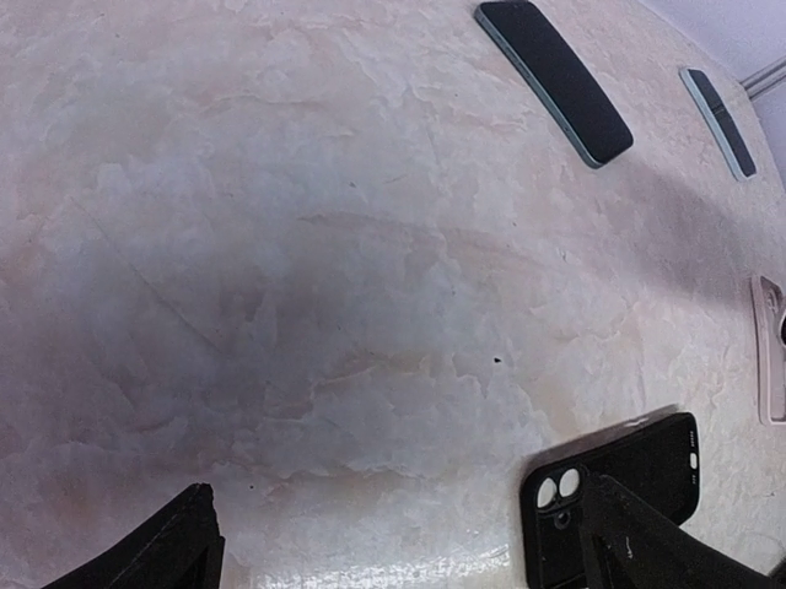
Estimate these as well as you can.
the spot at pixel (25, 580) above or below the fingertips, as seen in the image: below
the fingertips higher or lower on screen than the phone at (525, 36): lower
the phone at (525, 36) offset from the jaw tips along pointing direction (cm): 26.1
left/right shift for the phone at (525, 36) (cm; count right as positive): +9.5
